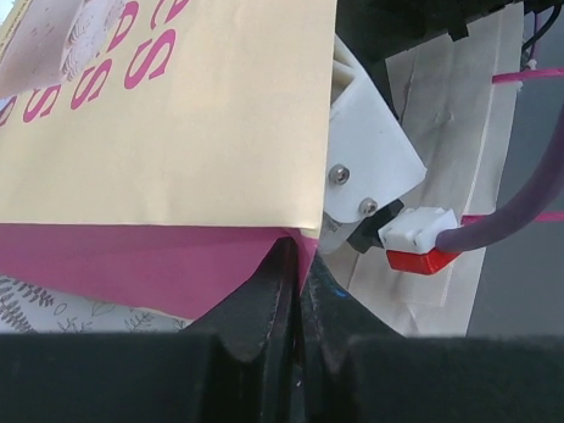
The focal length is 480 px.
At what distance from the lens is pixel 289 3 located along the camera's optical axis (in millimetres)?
110

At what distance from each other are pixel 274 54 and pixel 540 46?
54.3cm

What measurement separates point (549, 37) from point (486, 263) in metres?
0.30

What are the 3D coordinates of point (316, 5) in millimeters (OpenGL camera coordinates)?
(8, 47, -107)

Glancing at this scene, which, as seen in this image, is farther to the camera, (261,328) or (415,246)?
(415,246)

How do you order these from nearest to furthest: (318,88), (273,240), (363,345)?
(363,345)
(318,88)
(273,240)

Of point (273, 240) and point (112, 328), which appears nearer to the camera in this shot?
point (273, 240)

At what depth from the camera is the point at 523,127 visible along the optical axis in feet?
1.65

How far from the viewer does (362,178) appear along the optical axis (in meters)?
0.14

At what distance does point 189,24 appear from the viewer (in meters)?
0.13

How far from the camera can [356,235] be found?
0.15 m

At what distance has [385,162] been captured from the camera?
0.458 ft

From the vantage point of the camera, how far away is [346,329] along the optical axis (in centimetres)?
8.0

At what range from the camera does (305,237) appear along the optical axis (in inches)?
4.00

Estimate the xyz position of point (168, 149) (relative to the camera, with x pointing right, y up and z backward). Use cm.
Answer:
(-2.8, 1.5, -11.9)

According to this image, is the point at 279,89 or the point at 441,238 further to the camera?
the point at 441,238

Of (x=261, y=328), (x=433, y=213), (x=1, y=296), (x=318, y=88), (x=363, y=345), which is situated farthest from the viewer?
(x=1, y=296)

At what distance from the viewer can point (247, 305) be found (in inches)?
3.64

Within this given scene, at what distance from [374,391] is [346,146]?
104 millimetres

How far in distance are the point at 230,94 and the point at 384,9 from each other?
0.09 metres

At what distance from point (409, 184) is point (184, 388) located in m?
0.13

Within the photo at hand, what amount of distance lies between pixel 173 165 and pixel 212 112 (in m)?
0.02

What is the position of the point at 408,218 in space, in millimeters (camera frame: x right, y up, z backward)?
(40, -2, -150)
